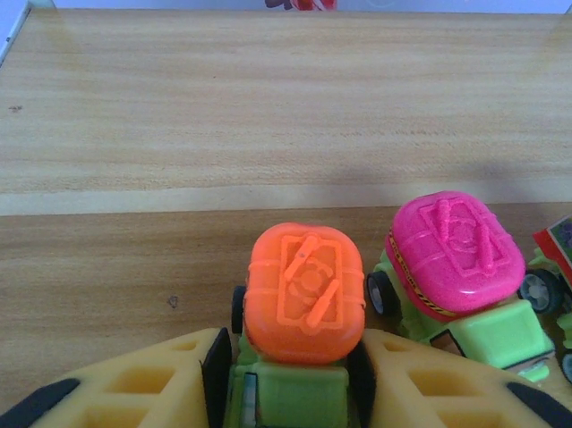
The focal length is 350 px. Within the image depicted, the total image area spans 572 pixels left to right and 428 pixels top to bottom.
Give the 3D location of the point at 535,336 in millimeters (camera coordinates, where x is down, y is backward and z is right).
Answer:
(26, -73, 53)

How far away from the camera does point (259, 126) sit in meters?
0.139

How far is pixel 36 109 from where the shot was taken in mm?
139

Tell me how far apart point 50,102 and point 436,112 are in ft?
0.521

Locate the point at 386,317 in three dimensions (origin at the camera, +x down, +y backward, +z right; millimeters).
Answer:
(31, -103, 29)

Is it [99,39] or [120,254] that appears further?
[99,39]

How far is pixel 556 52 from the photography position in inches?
6.75

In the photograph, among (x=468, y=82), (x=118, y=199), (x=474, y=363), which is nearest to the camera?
(x=474, y=363)

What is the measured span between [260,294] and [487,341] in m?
0.049

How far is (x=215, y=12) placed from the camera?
17.6 centimetres

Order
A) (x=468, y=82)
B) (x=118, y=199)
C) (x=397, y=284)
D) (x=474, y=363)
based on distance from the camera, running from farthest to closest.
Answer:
(x=468, y=82) → (x=118, y=199) → (x=397, y=284) → (x=474, y=363)

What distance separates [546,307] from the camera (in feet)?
0.324

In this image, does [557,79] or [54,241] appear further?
[557,79]

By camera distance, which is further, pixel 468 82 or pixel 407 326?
pixel 468 82

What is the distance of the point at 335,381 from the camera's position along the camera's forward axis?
6.9 cm

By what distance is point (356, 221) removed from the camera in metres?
0.120

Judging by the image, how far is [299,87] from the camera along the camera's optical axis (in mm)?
151

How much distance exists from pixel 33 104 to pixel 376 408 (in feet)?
0.530

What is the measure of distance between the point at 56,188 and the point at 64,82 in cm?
5.5

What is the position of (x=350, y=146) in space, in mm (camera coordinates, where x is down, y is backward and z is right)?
(-26, -136, 25)

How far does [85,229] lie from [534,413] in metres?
0.123

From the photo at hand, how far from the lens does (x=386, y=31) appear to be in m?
0.174

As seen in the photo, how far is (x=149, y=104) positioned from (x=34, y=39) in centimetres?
7.1
